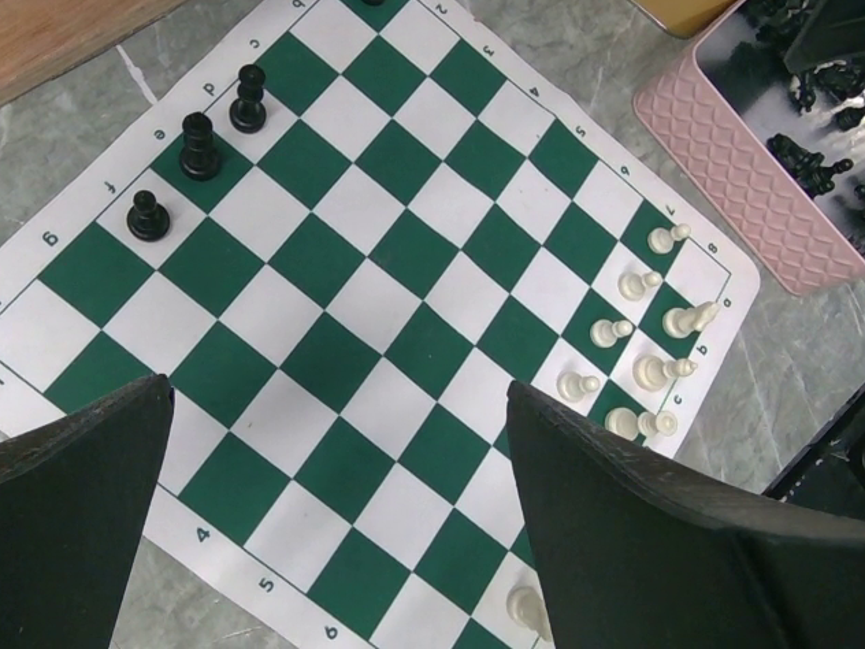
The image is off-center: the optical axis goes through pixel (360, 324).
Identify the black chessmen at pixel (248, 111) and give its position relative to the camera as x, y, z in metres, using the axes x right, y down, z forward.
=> -0.056, -0.106, 0.294
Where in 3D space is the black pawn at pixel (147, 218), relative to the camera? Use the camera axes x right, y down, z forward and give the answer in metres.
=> -0.097, -0.048, 0.268
